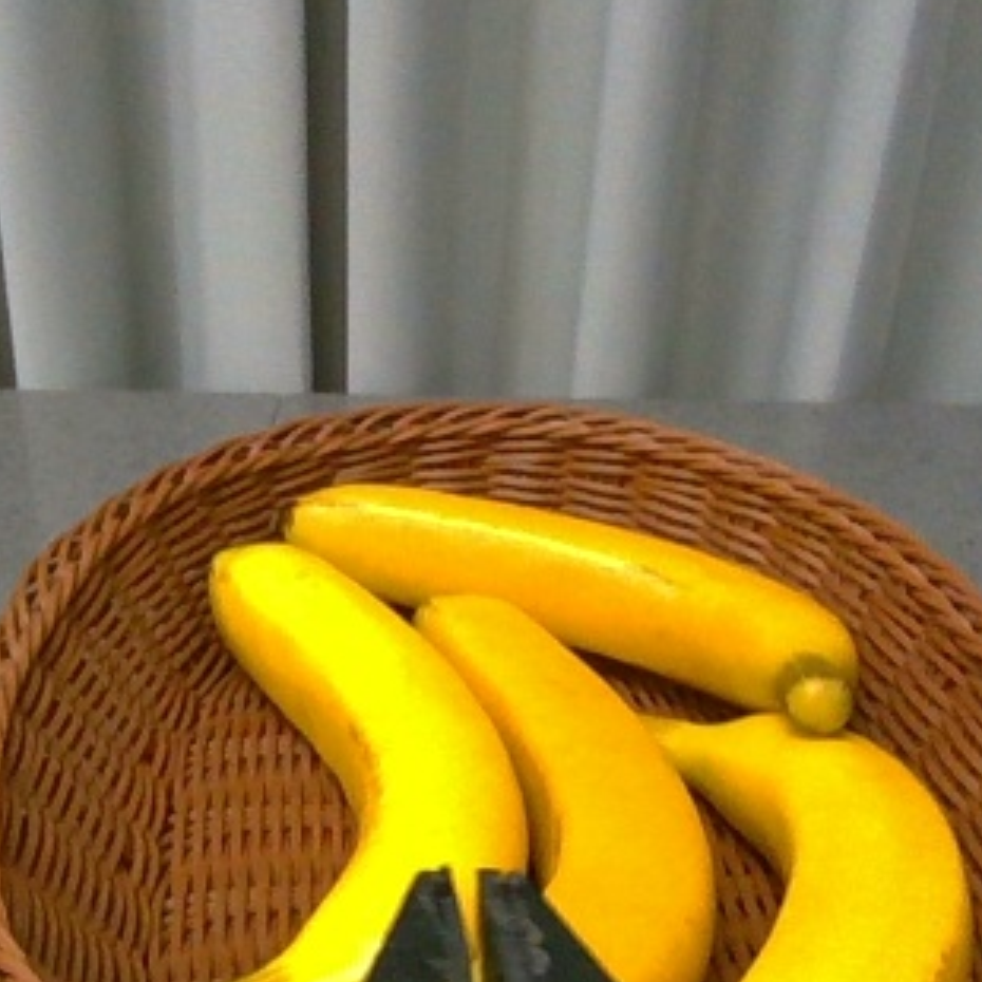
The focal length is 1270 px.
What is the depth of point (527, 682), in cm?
33.5
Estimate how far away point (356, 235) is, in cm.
62.5
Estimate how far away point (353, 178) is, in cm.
61.0
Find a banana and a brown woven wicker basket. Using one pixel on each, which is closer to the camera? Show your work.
Banana: at (676, 609), depth ≈ 36.6 cm
Brown woven wicker basket: at (140, 831), depth ≈ 32.3 cm
Comparison: 32.3 < 36.6
Answer: brown woven wicker basket
